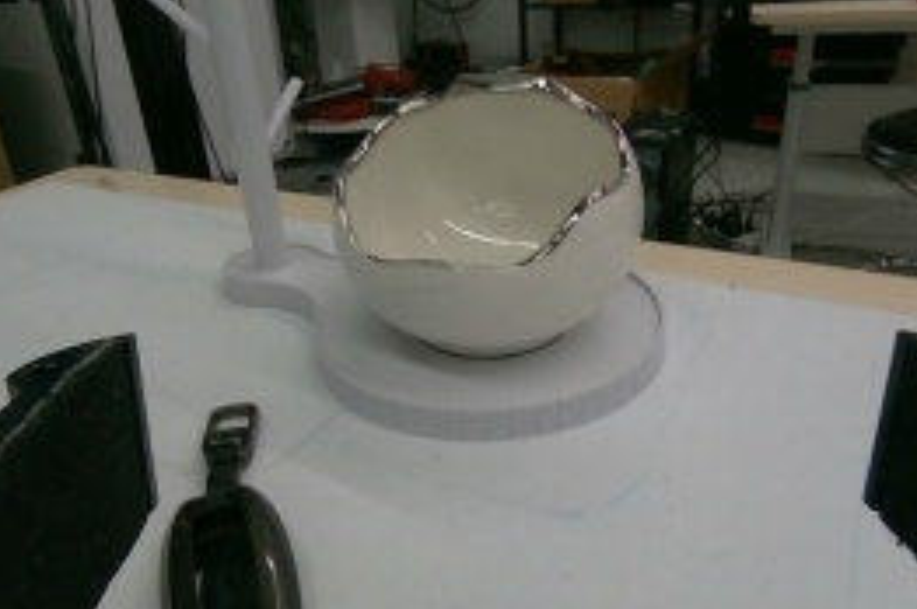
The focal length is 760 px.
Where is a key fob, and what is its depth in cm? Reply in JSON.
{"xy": [232, 586], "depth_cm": 23.4}
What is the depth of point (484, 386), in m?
0.31
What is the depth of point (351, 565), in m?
0.26
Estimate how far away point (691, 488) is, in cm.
27.1
